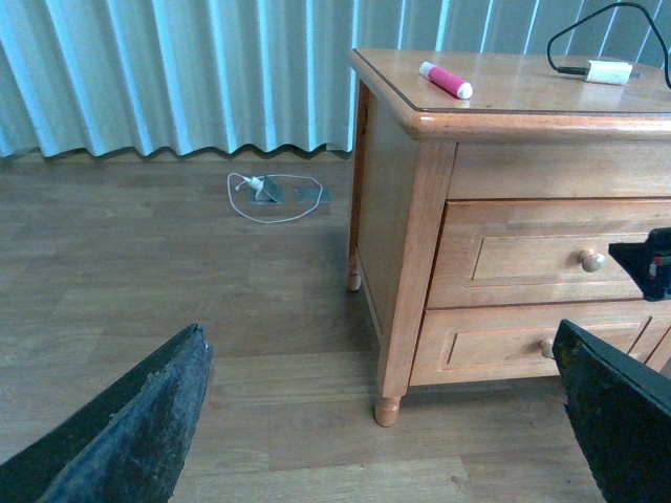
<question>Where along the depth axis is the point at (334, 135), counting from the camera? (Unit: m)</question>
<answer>approx. 1.59 m</answer>
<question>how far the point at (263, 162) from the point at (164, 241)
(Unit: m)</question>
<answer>approx. 0.60 m</answer>
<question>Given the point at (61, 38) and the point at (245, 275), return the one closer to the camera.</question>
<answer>the point at (245, 275)</answer>
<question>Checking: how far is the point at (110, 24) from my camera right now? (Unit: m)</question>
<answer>approx. 1.29 m</answer>
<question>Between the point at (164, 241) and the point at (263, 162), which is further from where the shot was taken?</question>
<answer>the point at (263, 162)</answer>
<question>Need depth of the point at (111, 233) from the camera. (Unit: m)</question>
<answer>approx. 1.15 m</answer>
